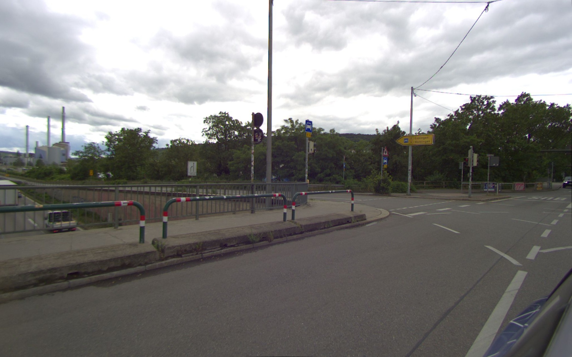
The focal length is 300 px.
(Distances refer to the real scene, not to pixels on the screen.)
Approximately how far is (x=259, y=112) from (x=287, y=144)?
2625 cm

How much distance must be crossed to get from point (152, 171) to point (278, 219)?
52768 millimetres

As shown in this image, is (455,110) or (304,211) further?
(455,110)

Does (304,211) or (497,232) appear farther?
(304,211)

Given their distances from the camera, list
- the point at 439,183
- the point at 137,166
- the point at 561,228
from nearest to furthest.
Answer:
the point at 561,228 → the point at 439,183 → the point at 137,166

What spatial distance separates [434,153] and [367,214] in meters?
33.5

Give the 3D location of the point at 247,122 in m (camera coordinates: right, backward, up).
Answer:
(-5.99, -51.42, 8.83)

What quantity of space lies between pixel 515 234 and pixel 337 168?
27.5 meters

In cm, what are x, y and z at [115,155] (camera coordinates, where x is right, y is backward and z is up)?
(-4170, -7400, 472)

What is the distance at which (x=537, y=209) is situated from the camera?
13.5m

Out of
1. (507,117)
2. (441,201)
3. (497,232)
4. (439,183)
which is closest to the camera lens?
(497,232)

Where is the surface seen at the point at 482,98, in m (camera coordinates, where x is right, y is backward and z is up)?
(28.44, -41.93, 10.42)

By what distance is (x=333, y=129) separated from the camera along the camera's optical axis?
33083 mm

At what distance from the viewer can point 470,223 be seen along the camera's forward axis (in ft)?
30.3

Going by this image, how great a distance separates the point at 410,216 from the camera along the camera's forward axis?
10676mm

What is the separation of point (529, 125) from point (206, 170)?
49.3 metres

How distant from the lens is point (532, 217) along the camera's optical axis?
10.6 metres

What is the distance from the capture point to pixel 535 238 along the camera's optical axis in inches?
279

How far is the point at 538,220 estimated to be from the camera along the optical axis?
10.0m

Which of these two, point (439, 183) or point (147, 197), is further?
point (439, 183)

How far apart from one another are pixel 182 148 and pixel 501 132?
161 feet

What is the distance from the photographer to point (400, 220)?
986 cm

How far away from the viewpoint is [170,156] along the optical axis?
56.0m
